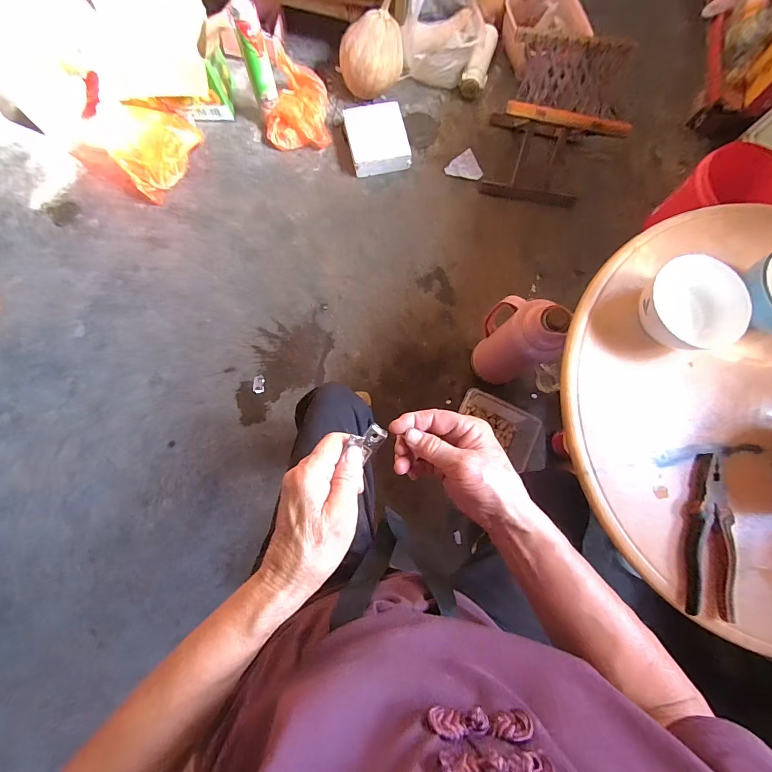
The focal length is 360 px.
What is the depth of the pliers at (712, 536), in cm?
46.0
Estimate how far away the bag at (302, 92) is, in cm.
106.7
